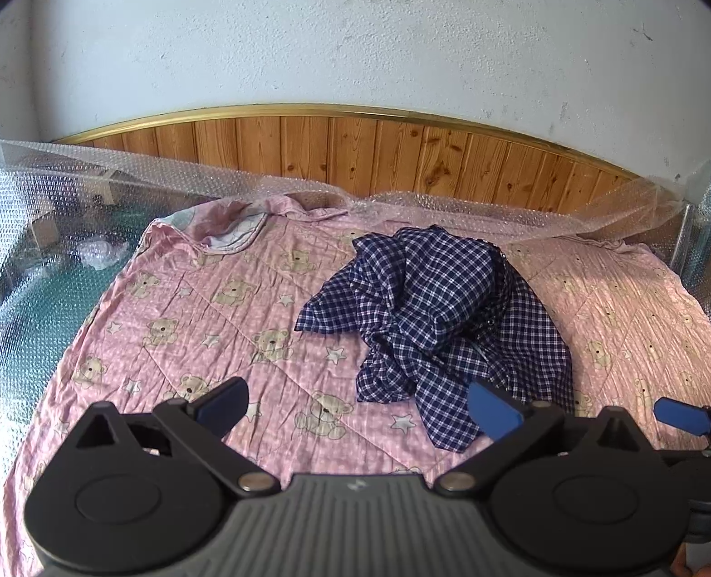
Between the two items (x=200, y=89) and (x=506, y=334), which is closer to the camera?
(x=506, y=334)

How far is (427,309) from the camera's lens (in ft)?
1.17

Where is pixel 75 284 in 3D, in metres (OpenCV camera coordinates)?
(-0.538, -0.016, 0.487)

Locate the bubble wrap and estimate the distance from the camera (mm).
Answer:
(129, 164), 509 mm

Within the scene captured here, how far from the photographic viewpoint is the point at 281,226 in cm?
65.0

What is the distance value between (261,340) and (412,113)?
19.31 inches

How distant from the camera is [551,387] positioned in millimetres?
353

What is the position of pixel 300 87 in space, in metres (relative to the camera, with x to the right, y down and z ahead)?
(-0.102, -0.376, 0.548)

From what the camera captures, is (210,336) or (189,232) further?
(189,232)

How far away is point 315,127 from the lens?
0.59 m

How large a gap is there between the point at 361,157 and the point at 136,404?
1.885 ft

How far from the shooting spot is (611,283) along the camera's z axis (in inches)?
24.43

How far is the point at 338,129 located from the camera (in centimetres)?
59.7

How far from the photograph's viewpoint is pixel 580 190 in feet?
2.19

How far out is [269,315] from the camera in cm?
47.3

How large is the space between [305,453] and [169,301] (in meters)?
0.33

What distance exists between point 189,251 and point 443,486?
2.022 feet

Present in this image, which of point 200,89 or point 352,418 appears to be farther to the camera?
point 200,89
